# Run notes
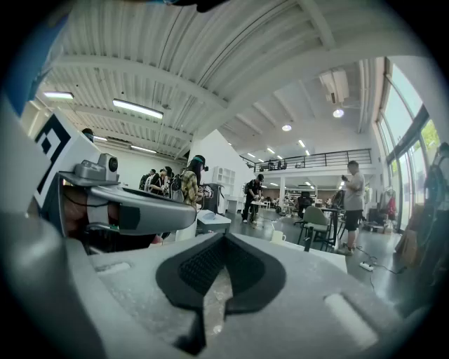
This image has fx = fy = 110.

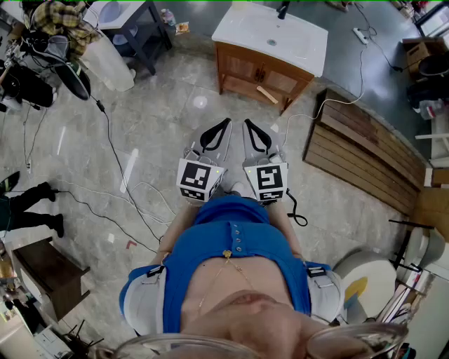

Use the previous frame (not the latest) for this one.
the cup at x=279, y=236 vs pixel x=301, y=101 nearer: The cup at x=279, y=236
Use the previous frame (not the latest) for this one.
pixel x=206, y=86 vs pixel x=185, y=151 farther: Pixel x=185, y=151
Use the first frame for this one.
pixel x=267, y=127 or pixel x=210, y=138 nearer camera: Pixel x=210, y=138
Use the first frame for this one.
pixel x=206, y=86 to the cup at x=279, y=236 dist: 2.45 meters
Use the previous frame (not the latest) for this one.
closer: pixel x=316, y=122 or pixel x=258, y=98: Pixel x=258, y=98
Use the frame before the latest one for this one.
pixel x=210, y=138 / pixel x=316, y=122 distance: 6.47 meters
